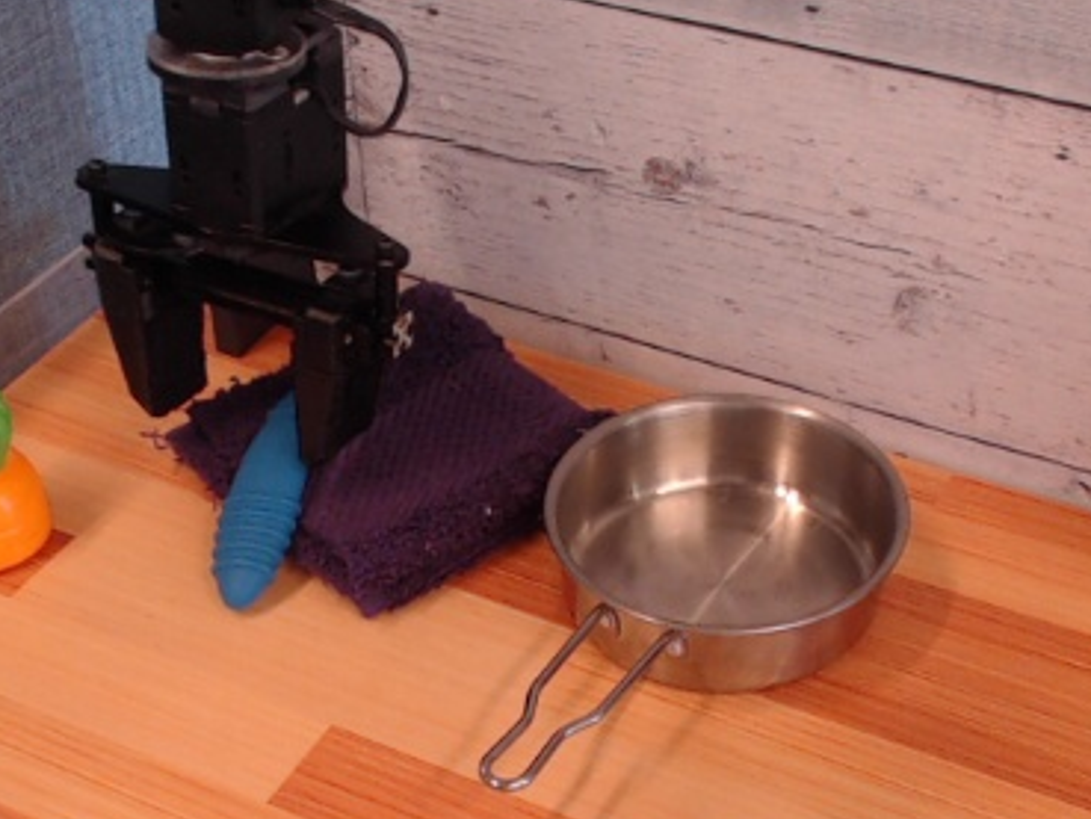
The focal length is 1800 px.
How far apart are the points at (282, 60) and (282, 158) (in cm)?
2.8
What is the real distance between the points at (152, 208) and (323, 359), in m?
0.06
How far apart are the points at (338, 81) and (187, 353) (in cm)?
9.5
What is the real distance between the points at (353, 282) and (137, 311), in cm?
6.7
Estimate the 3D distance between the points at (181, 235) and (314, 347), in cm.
6.4
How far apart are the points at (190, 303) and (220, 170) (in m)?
0.07
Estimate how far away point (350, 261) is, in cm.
46.7
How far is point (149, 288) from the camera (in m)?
0.50
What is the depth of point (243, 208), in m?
0.47
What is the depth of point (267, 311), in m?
0.49
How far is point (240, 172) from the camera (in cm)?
46.1
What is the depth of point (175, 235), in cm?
50.9
